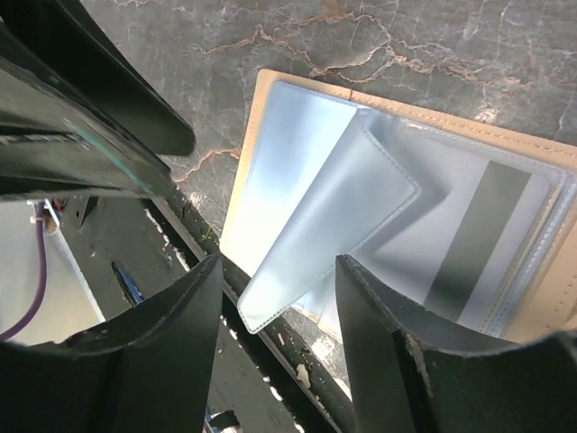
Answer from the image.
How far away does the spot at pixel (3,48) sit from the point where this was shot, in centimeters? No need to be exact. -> approx. 12 cm
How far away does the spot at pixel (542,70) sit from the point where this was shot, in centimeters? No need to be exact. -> approx. 12 cm
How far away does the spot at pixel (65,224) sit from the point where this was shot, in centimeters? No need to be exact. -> approx. 37 cm
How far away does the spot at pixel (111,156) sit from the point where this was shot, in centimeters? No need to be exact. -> approx. 14 cm
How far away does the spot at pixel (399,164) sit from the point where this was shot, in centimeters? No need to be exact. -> approx. 15 cm
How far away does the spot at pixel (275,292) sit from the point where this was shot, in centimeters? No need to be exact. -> approx. 17 cm
